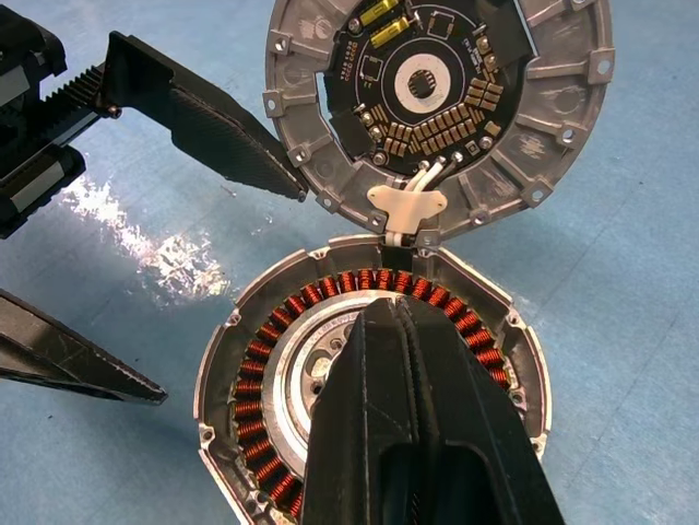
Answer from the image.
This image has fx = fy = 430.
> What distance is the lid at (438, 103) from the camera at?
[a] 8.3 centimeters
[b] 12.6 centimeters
b
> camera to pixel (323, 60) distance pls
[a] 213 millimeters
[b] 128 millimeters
b
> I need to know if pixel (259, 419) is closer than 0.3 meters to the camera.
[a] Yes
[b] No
a
